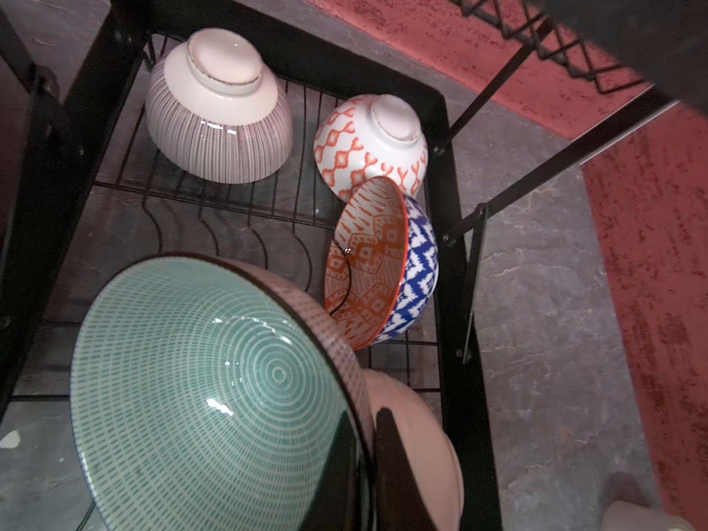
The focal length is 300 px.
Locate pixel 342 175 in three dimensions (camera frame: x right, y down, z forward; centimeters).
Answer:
(-1.0, -7.4, 26.0)

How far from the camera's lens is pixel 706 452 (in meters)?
0.360

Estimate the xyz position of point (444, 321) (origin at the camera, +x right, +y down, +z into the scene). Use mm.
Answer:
(83, 48, 273)

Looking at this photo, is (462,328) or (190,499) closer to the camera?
(190,499)

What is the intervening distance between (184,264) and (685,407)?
1.945ft

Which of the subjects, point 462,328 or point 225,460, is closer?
point 225,460

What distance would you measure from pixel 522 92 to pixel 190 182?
533mm

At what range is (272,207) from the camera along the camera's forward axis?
272 millimetres

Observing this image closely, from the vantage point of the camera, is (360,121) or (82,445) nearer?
(82,445)

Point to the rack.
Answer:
(452, 275)

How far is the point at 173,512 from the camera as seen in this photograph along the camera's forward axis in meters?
0.120

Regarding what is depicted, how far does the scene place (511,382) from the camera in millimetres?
315

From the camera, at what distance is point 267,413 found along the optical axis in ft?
0.447

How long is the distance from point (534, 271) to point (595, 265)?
0.137 meters

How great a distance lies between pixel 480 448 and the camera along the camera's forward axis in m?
0.214

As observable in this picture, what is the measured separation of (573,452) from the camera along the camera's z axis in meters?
0.317

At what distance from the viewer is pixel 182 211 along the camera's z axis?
245 mm

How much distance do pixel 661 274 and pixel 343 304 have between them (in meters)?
0.499
